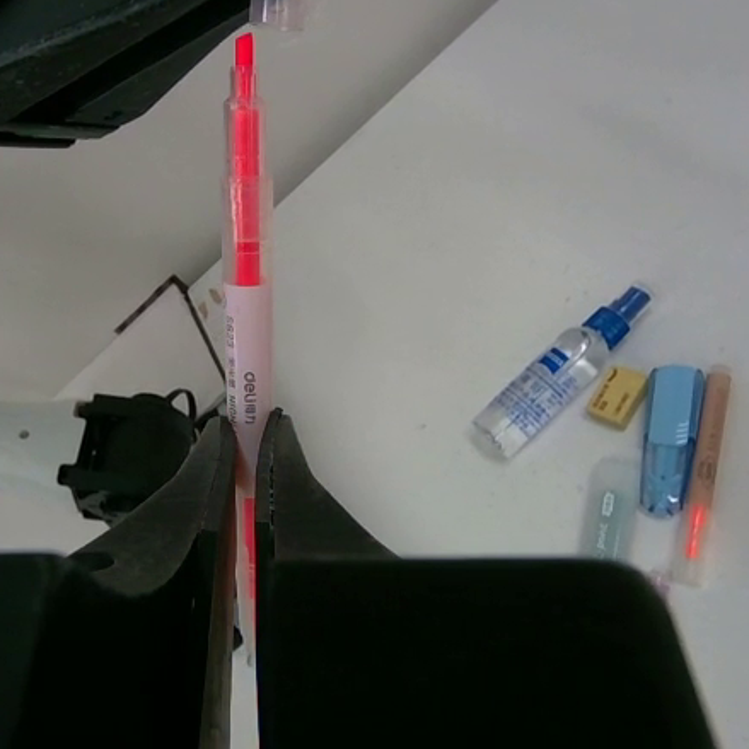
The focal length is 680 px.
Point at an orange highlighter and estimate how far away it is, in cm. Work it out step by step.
Position in the image: (695, 526)
Endpoints: (685, 583), (721, 367)
Apparent span = sqrt((721 - 685)**2 + (583 - 367)**2) = 219 px
Real span ~ 11.6 cm
Distance from the camera = focal length * real span / apparent span = 680 * 11.6 / 219 = 36.0 cm
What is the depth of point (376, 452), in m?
0.48
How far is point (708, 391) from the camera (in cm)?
35.9
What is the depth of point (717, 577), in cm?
32.2
